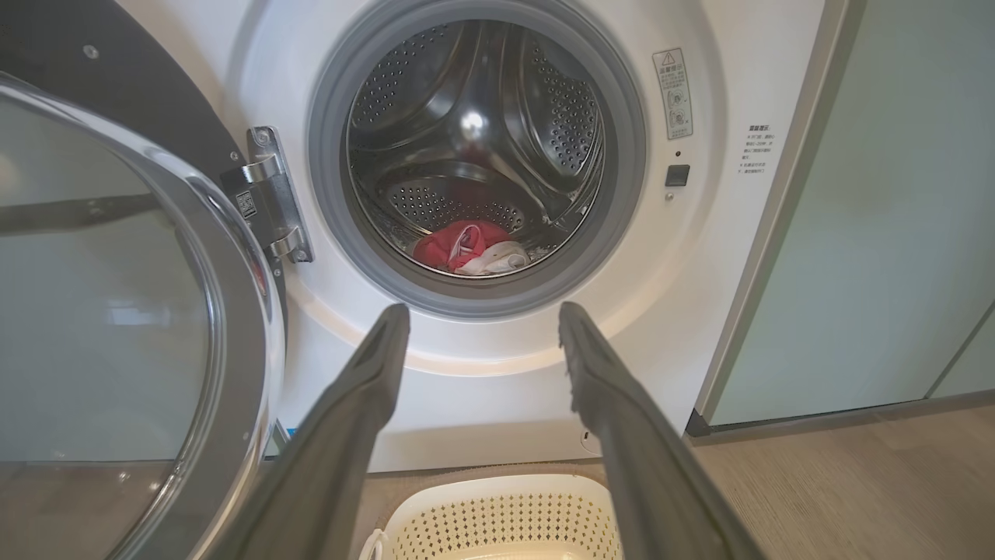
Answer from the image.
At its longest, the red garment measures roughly 4.1 inches.
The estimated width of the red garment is 2.0 inches.
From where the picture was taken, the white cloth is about 19.0 inches away.
